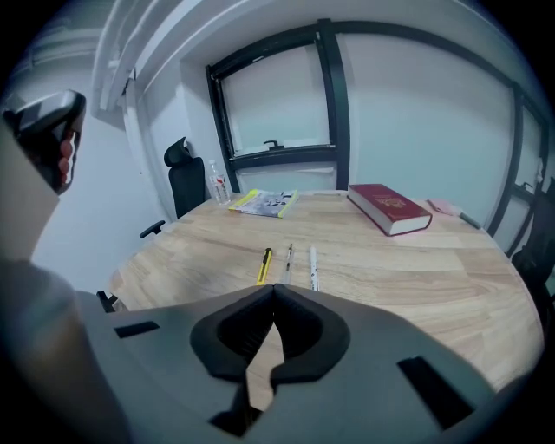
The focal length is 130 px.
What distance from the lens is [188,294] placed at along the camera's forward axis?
0.758 ft

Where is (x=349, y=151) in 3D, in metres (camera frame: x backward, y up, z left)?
(-0.687, 0.417, -0.450)

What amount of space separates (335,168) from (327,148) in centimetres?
15.4

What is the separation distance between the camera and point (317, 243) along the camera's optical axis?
0.318m

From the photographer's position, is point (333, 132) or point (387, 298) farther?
point (333, 132)

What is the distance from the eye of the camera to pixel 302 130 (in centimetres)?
80.8

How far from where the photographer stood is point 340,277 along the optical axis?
0.734 feet

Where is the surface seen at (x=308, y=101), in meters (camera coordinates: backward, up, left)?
(-0.674, 0.781, -0.215)

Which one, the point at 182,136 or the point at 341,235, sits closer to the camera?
the point at 341,235

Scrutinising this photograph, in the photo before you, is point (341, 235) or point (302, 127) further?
point (302, 127)

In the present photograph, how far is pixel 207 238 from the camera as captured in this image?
406mm

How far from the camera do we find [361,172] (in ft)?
2.634

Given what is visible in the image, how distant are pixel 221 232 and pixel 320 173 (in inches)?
31.75

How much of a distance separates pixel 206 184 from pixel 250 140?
510 mm

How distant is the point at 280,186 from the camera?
1105 millimetres

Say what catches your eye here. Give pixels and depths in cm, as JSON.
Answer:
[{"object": "red book", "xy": [390, 209], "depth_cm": 30.0}, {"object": "white pen", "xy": [312, 268], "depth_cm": 25.0}, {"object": "yellow pen", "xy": [264, 264], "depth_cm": 28.2}, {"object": "thin dark pen", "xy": [288, 259], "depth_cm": 28.4}]

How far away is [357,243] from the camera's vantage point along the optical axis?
0.949 feet

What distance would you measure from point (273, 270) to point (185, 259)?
270mm
